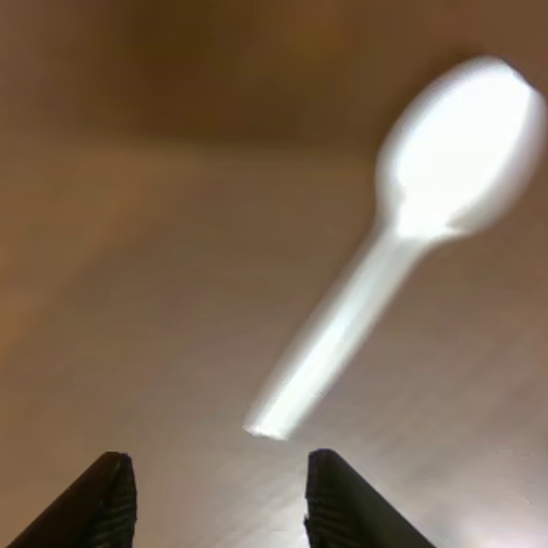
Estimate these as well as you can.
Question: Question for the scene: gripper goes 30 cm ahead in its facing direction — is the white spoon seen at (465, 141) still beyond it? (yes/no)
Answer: no

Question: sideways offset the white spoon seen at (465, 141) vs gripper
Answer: 9.9 cm to the right

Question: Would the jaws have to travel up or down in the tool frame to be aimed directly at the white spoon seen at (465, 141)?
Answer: up

